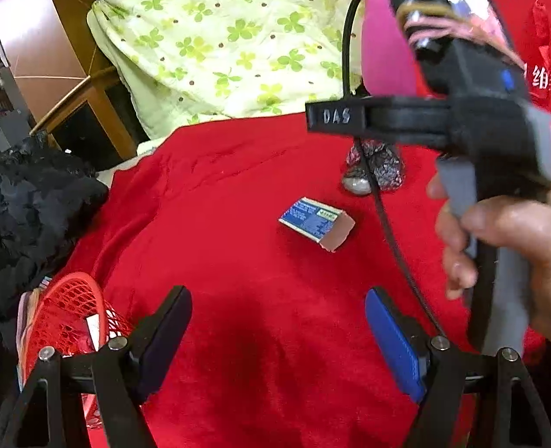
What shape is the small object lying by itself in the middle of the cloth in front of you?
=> It is a small rectangular box shape.
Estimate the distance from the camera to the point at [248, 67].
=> 34.2 inches
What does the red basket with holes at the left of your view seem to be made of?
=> Plastic
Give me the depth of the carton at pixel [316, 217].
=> 14.1 inches
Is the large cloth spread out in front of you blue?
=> No, it's red.
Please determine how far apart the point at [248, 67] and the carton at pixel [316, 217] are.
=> 30.9 inches
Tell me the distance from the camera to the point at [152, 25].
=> 29.7 inches
